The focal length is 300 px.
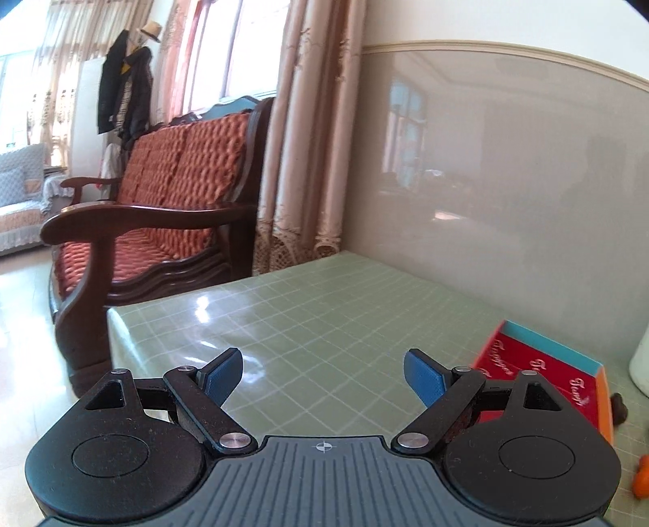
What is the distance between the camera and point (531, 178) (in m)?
0.447

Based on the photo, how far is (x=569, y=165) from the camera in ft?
1.276

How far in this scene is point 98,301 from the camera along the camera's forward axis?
0.524 m

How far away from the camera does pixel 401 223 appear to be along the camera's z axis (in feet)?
2.152

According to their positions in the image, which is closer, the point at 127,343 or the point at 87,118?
the point at 127,343

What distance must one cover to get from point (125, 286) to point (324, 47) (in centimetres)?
72.0

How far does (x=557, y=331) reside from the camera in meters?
0.449

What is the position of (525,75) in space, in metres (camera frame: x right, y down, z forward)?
(0.395, -0.403, 0.394)

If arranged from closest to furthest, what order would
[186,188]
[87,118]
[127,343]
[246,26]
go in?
[127,343], [186,188], [246,26], [87,118]

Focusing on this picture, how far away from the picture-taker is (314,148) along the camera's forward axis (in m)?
0.653

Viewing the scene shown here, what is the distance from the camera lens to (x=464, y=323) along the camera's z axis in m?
0.441

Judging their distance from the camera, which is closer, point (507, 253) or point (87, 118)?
point (507, 253)

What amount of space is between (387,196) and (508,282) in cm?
32.7

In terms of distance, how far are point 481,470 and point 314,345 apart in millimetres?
302

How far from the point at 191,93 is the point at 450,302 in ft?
5.900

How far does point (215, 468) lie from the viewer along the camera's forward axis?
0.050m

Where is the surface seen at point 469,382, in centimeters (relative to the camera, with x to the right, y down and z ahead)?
(4.7, 3.3, 8.6)

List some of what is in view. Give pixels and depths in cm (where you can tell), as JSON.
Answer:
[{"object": "red box", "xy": [557, 373], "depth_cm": 29.4}, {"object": "orange fruit", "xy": [641, 476]}, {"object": "white jug", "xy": [640, 365]}]
